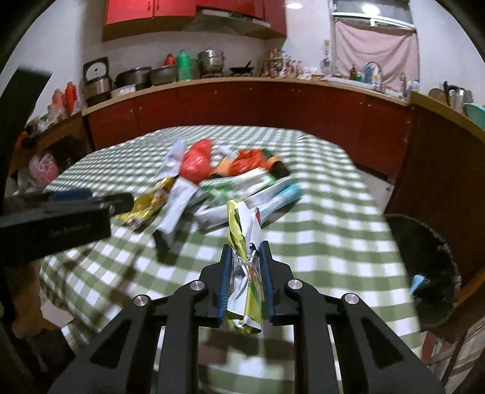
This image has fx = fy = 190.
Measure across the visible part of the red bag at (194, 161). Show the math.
Real size: about 3.6 cm
Opposite edges: (182, 161), (210, 161)
Apparent size = 210 - 182 = 28 px
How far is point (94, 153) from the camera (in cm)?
47.9
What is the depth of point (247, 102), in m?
1.662
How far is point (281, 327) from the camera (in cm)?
10.4
